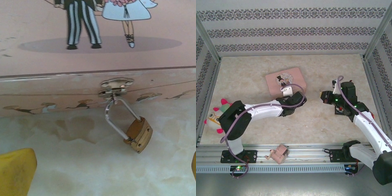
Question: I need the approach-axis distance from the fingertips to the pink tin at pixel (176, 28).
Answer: About 5.8 cm along the axis.

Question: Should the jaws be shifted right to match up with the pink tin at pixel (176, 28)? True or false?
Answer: true

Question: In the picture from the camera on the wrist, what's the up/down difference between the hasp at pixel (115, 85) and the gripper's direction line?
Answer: Approximately 3.3 cm up.

